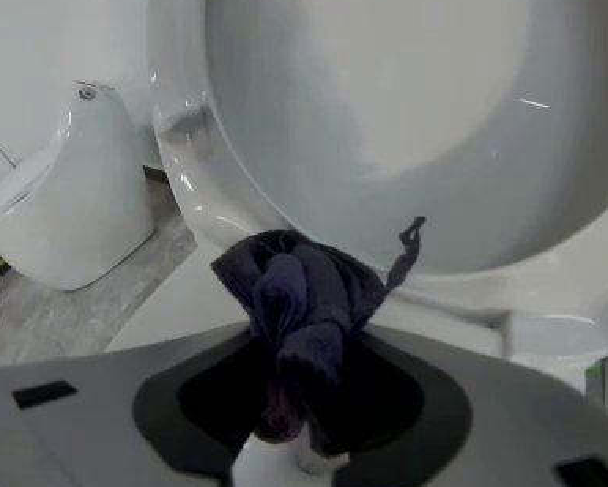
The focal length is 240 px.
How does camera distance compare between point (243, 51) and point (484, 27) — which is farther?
point (243, 51)

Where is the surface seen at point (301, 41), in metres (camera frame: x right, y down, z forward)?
(-0.001, -0.125, 0.117)

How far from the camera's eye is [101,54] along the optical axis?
2.209ft

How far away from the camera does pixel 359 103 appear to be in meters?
0.126

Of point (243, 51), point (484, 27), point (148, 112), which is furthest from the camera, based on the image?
point (148, 112)

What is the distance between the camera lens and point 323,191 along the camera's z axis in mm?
171

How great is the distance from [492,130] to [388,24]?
82mm

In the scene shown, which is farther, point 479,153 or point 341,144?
point 341,144

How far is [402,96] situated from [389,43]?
0.032 meters

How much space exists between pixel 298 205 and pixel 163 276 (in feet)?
2.431

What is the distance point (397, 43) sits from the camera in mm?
97

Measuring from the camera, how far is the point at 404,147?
13.0 centimetres

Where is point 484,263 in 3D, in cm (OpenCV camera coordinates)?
(12.2, 1.7, 14.1)

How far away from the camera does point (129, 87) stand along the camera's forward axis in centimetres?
74.7

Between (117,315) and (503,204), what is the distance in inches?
36.38

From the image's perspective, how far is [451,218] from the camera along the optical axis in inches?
5.40

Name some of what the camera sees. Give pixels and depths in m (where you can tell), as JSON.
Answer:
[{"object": "cloth", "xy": [301, 306], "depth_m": 0.087}, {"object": "seat", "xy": [183, 37]}]

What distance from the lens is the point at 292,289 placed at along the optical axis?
0.288 ft
